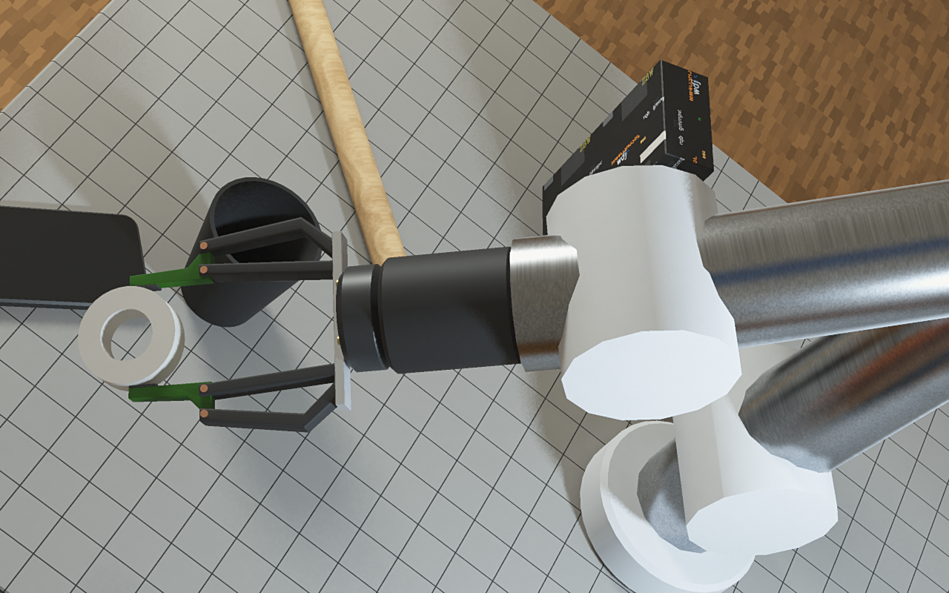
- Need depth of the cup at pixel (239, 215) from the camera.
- 138 cm.
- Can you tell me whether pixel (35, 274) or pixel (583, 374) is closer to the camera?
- Pixel (583, 374).
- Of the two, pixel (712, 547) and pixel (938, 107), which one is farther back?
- Pixel (938, 107).
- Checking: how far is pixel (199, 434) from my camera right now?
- 134 cm.
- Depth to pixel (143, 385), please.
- 121 cm.
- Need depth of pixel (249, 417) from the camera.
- 119 cm.
